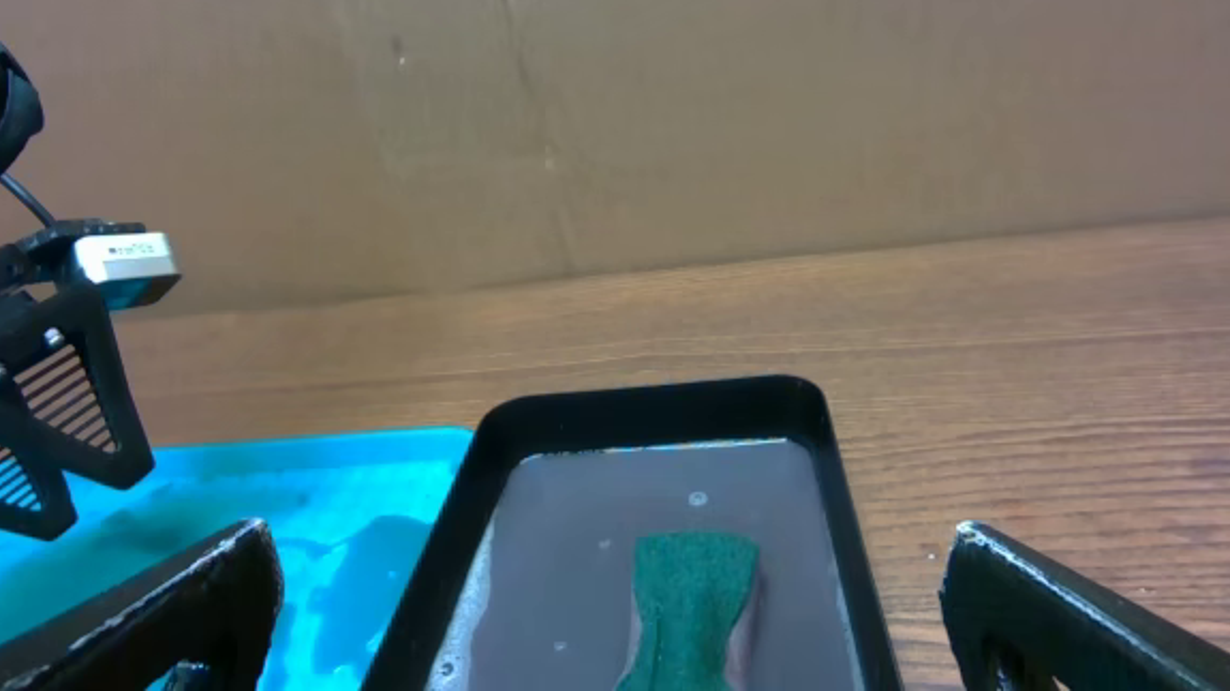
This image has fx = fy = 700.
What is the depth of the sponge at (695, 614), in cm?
27.0
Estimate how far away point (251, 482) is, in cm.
44.0
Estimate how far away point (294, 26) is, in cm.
57.0
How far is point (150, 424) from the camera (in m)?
0.536
